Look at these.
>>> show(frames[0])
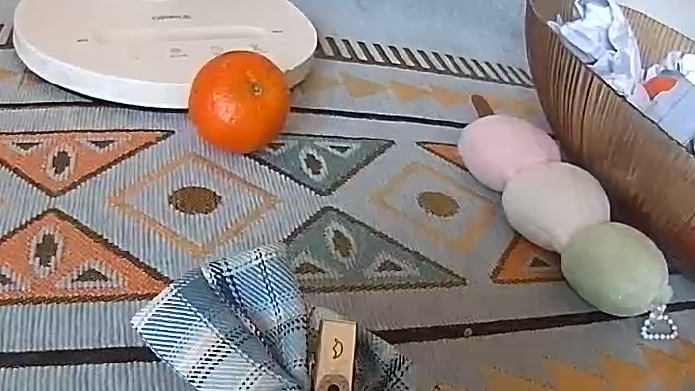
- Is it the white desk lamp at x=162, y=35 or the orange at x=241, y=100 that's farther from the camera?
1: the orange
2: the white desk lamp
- 2
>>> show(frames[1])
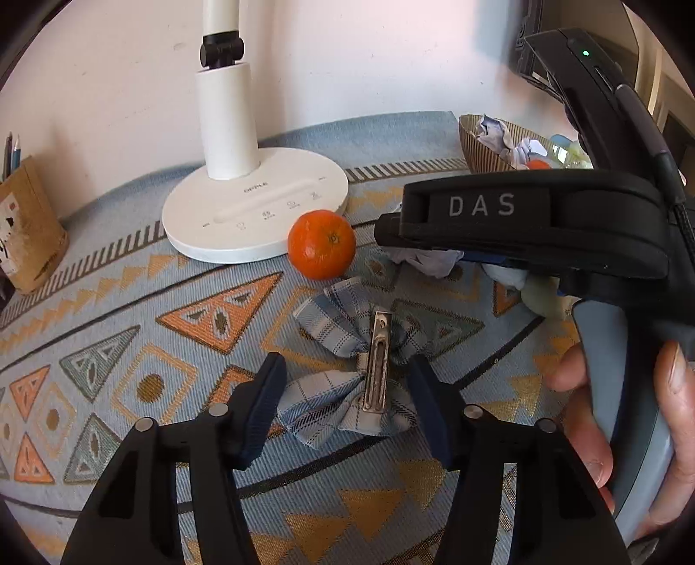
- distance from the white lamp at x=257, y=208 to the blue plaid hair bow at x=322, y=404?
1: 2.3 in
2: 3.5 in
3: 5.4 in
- 3
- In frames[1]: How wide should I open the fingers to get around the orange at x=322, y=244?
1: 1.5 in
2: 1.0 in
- 1
